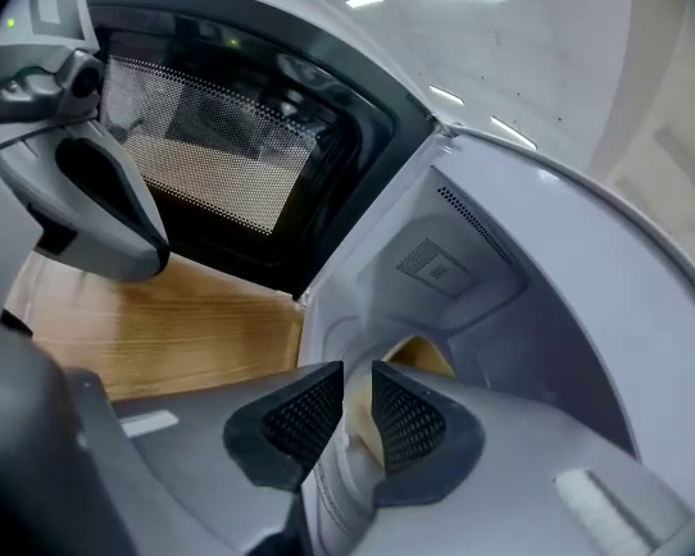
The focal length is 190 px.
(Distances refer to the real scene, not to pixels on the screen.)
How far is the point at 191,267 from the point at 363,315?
0.213m

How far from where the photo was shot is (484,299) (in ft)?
0.852

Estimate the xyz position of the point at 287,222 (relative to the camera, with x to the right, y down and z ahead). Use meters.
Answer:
(-0.058, -0.053, 0.178)

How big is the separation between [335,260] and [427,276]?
124 mm

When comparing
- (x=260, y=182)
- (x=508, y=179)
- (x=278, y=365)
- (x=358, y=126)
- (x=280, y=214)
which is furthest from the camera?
(x=278, y=365)

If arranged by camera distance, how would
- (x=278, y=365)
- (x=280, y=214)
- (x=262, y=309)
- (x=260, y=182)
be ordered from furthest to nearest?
(x=262, y=309), (x=278, y=365), (x=280, y=214), (x=260, y=182)

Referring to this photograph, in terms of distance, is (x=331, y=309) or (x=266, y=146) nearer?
(x=266, y=146)

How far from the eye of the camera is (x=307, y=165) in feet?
0.457

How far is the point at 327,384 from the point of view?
9.4 cm

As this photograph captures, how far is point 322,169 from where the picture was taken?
0.140m

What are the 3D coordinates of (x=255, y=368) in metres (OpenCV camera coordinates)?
(-0.096, 0.095, 0.185)

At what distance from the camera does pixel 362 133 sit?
4.38 inches

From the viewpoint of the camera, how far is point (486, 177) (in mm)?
67

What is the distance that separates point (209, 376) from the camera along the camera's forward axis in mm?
155

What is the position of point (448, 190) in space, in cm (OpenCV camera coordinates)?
(7.6, -6.6, 12.6)

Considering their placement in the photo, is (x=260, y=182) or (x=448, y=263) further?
(x=448, y=263)

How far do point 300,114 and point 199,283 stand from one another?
200 mm

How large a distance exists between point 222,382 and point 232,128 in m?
0.220

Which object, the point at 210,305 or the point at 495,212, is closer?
the point at 495,212

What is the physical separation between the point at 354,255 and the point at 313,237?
0.142 ft

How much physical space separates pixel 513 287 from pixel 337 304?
0.254 meters

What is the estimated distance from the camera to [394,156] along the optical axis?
122 millimetres

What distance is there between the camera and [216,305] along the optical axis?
0.637ft
